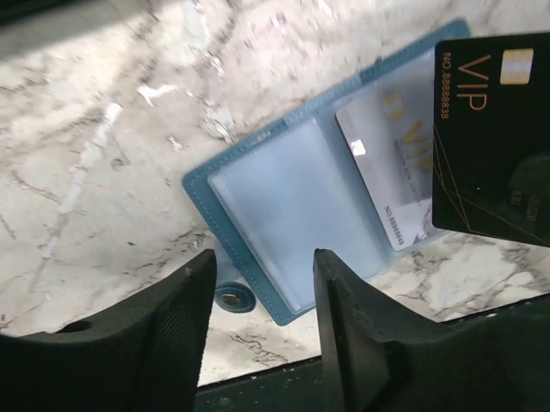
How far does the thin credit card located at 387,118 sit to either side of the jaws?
6.0 cm right.

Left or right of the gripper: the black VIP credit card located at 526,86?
Right.

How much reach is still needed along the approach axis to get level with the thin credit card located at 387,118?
About 7.2 cm.

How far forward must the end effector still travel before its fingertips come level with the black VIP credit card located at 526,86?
About 3.0 cm.

